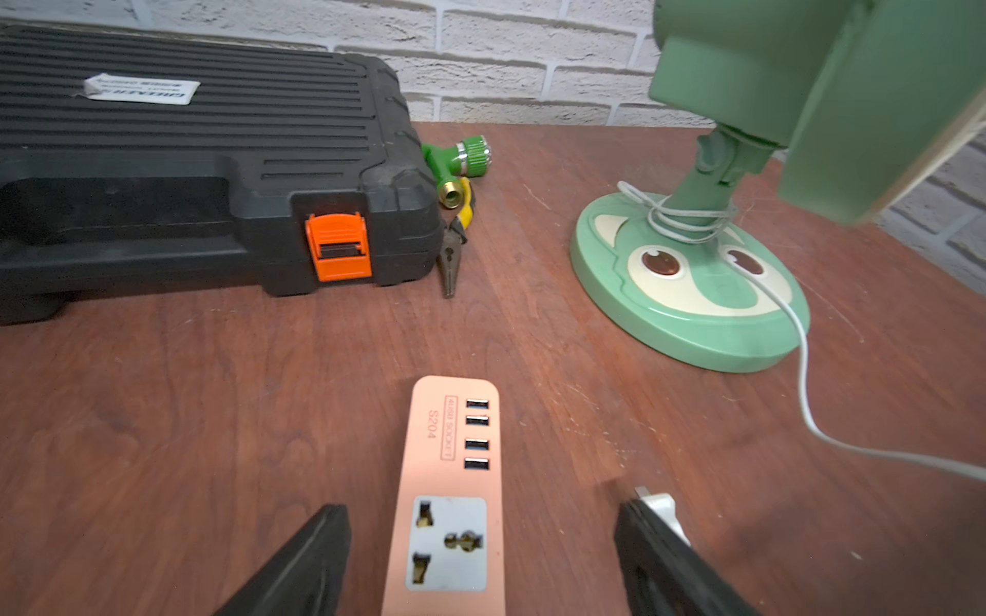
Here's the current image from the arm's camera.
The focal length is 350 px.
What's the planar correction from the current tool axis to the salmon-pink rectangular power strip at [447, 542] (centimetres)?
1.7 centimetres left / 6.1 centimetres down.
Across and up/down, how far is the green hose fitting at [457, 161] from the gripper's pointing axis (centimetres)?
3.2 centimetres left / 5.7 centimetres up.
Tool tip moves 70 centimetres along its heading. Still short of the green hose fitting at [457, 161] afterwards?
No.
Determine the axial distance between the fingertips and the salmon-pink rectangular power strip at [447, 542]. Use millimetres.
Approx. 29 millimetres.
